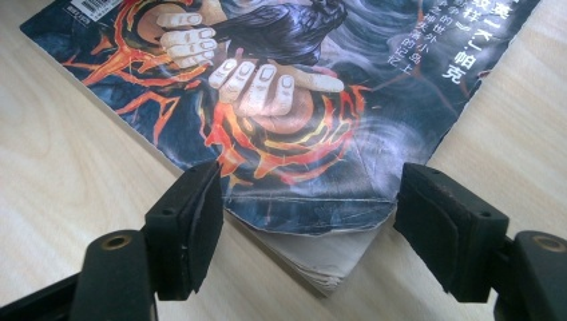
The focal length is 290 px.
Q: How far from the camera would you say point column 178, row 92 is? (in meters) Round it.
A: 0.11 m
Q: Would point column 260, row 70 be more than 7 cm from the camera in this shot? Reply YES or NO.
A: YES
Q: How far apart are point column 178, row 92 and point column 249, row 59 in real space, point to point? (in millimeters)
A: 31 mm
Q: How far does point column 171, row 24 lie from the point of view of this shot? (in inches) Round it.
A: 5 in
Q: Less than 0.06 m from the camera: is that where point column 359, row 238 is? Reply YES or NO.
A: NO
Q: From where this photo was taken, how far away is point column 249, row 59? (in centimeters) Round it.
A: 11 cm
